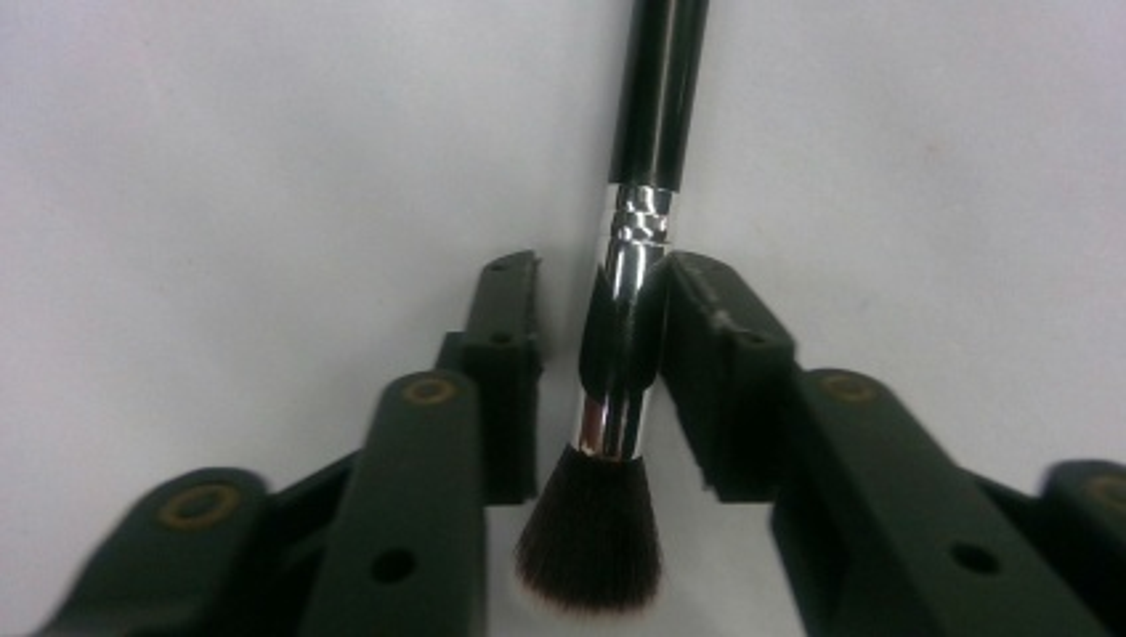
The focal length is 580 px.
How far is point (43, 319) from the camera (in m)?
0.103
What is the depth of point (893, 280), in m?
0.100
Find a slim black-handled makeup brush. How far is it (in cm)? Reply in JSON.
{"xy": [588, 550], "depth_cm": 8.7}
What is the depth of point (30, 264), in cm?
10.2
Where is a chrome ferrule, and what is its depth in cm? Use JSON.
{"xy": [622, 335], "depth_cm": 8.5}
